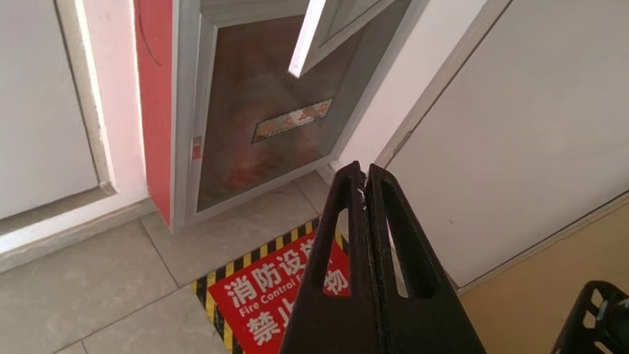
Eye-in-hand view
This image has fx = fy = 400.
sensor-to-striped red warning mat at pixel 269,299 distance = 1.35 meters
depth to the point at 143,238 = 1.34 meters
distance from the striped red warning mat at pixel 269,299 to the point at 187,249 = 0.33 meters
